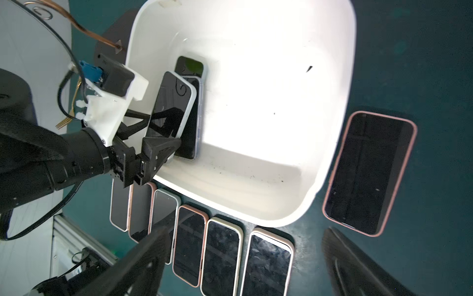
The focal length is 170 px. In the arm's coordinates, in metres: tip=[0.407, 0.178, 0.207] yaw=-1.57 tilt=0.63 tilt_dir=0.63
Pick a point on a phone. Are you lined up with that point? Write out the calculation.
Phone: at (170, 102)
Where the gripper would land, going straight down: (288, 182)
Error right in the picture ≈ -0.205 m
Error up in the picture ≈ 0.128 m
Picture right, in the arm's axes = (cos(yaw), sin(yaw)) = (cos(-1.57), sin(-1.57)) = (0.001, -1.000)
Picture up, in the arm's axes = (-sin(yaw), cos(yaw)) = (1.000, 0.001)
Move = error right × picture right + error up × picture up = -0.205 × (0.001, -1.000) + 0.128 × (1.000, 0.001) = (0.128, 0.205) m
Target = tip + move = (0.407, 0.178) + (0.128, 0.205) = (0.535, 0.383) m
Length of the move = √(0.128² + 0.205²) = 0.242 m
Lined up (within 0.02 m)? 0.242 ≥ 0.02, so no
